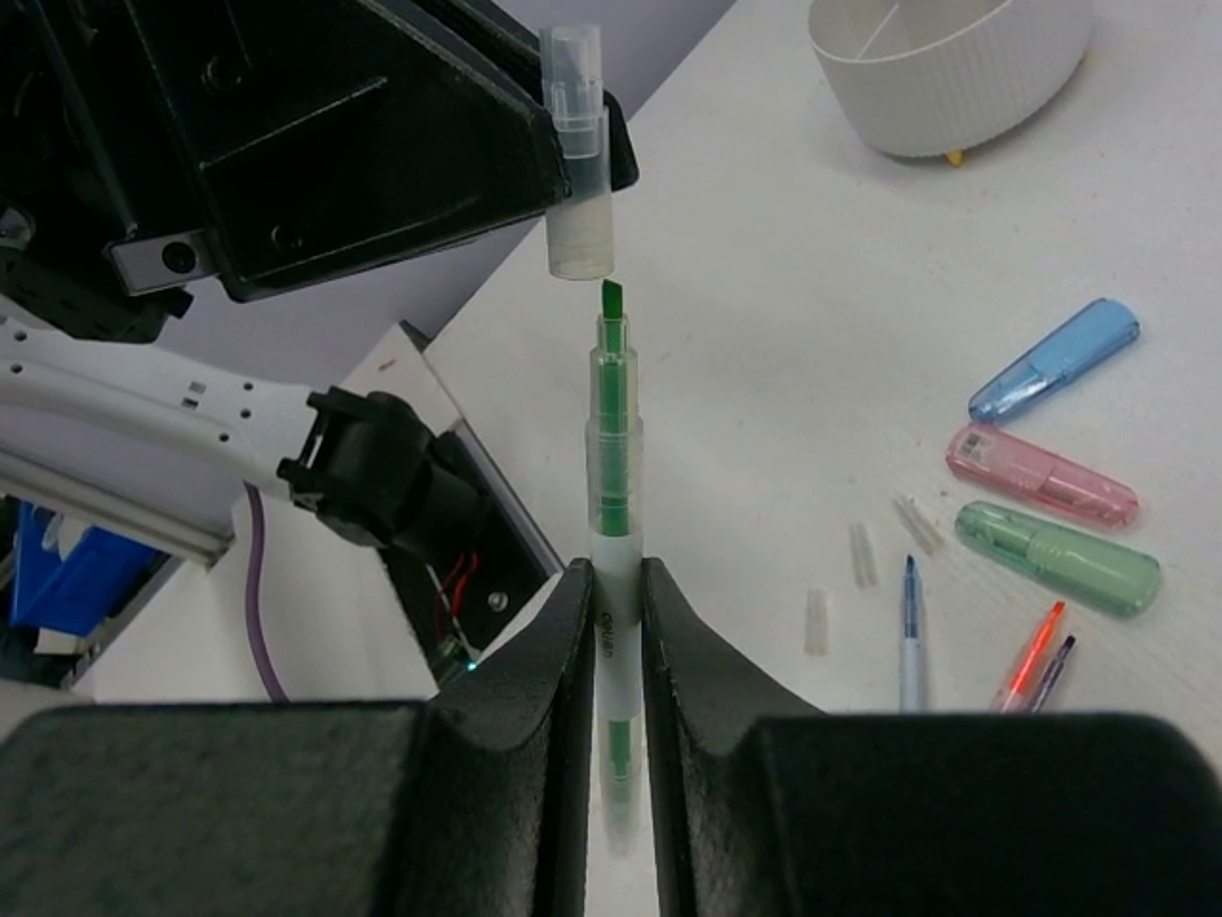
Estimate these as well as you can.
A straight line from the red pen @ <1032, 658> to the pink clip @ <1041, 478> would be 8.3 cm long.
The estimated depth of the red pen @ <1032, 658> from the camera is 32.2 cm.
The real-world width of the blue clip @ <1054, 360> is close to 2.5 cm.
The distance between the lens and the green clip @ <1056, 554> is 32.9 cm.
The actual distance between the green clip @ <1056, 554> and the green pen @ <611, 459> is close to 27.7 cm.
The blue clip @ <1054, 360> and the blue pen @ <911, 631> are 15.1 cm apart.
